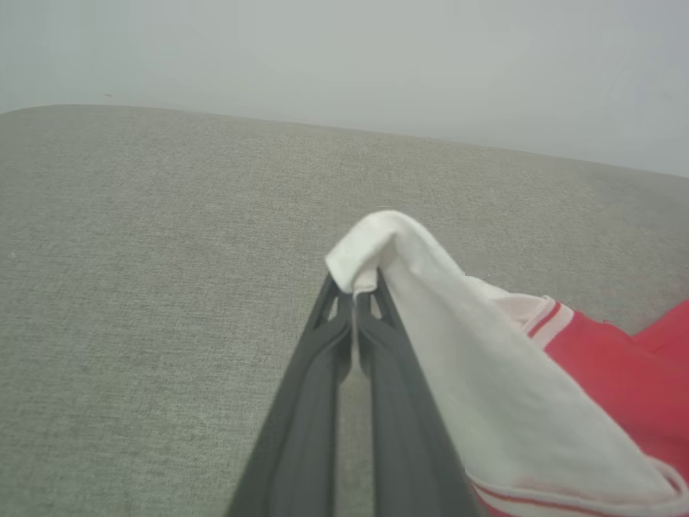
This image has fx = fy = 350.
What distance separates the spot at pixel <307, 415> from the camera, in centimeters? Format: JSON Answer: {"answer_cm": 6.2}
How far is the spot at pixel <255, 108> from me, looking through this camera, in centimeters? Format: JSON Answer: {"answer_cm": 58.9}
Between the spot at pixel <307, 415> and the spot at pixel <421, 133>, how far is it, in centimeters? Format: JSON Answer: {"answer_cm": 60.9}
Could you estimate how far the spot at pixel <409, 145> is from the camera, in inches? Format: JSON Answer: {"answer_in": 16.0}
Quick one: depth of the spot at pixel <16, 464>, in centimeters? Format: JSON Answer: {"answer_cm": 15.7}
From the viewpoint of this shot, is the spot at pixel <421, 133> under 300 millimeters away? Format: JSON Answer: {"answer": false}
